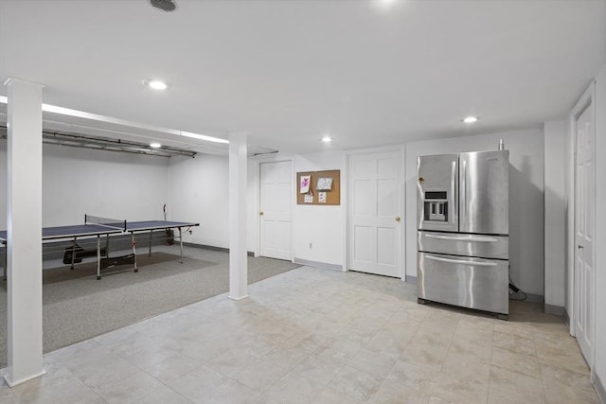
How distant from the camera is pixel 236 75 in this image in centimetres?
215

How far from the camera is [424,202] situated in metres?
3.73

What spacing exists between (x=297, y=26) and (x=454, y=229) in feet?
9.80

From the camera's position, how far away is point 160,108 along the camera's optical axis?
2.96m

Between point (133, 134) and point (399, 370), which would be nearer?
point (399, 370)

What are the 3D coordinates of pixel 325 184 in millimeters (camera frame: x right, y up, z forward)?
(422, 341, 5562)

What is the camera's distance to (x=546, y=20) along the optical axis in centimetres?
147

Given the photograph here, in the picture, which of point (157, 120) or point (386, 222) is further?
point (386, 222)

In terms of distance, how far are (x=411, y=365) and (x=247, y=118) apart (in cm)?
291

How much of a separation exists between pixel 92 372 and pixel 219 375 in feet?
3.26

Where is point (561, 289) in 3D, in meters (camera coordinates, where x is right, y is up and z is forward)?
(2.98, -1.01, 3.37)

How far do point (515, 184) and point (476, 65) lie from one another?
2.58 m

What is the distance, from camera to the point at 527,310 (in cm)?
353

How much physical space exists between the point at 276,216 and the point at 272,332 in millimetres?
3543

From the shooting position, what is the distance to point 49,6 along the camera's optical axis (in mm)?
1335

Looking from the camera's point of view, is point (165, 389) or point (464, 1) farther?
point (165, 389)

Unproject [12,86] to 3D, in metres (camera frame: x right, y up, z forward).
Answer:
(-2.13, 0.85, 2.16)

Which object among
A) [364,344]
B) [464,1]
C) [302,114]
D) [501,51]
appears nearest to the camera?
[464,1]

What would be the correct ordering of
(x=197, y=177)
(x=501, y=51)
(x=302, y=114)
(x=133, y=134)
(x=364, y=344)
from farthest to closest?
(x=197, y=177) → (x=133, y=134) → (x=302, y=114) → (x=364, y=344) → (x=501, y=51)

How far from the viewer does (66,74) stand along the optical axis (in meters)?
2.10

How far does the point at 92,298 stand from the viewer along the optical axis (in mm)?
3916

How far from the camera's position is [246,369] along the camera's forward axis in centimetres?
233

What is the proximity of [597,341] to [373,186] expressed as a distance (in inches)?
134
